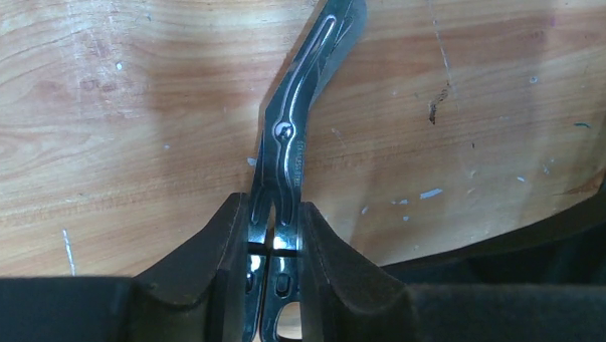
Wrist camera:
Looking at this photo, what's the depth of the spot at (381, 157)?

15.7 centimeters

How far off is the spot at (88, 57) from whoever took this picture?

11.9 centimeters

Is the gap between the camera and the spot at (7, 158) smaller than 20 centimeters?

yes

Which one is more distant from the lens: the spot at (300, 72) or the spot at (396, 226)?

the spot at (396, 226)

Note to self: check how much farther the spot at (245, 178) is from the camera than the spot at (546, 269).

2.1 centimeters

